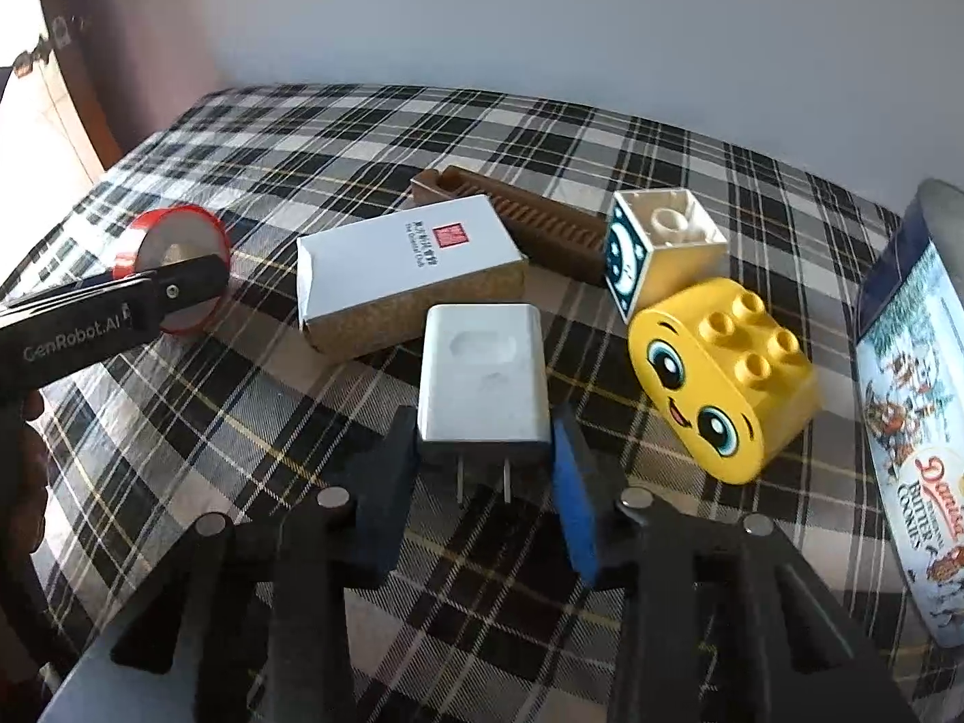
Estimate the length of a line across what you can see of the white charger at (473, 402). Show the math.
Physical size ≈ 3.5 cm
Edges: (418, 405), (546, 400)
Size in pixels = √((546 − 418)² + (405 − 400)²) = 128 px
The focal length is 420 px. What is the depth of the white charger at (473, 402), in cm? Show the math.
Distance from the camera = focal length × physical size ÷ size in pixels = 420 × 3.5 ÷ 128 = 11.5 cm
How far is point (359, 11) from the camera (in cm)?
28.4
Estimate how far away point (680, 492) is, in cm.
10.9
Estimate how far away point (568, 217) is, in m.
0.166
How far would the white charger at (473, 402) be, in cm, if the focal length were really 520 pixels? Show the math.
Distance from the camera = focal length × physical size ÷ size in pixels = 520 × 3.5 ÷ 128 = 14.2 cm
